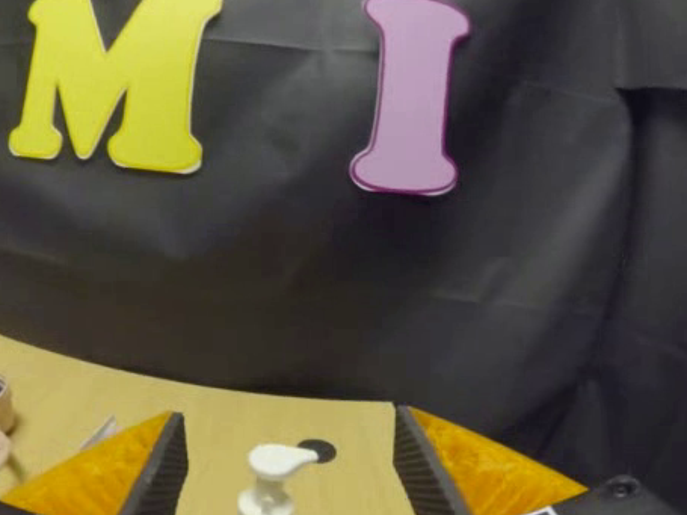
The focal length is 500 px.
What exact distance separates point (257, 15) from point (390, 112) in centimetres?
25.4

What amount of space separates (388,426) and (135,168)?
0.595 m

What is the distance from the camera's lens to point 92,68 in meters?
0.636

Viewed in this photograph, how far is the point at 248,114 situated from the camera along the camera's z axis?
667 mm

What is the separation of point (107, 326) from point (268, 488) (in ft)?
1.741

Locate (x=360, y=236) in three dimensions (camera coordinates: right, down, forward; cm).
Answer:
(2.6, -3.6, 72.9)

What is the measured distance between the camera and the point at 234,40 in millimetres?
643

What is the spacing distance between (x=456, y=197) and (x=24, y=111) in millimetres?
697

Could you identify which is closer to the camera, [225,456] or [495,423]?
[225,456]

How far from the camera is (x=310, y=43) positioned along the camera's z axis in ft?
2.134

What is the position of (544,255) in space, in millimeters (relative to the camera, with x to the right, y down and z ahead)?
(336, -2, 779)

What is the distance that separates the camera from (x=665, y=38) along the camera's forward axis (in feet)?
2.237

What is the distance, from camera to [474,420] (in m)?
0.836

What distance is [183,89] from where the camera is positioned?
65.4cm

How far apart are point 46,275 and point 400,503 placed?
26.41 inches

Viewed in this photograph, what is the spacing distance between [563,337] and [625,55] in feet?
1.998

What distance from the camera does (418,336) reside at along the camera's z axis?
784mm

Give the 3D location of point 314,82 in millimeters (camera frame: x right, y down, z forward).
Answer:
(-34, -278, 656)

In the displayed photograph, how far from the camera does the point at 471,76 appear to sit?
68.8 centimetres
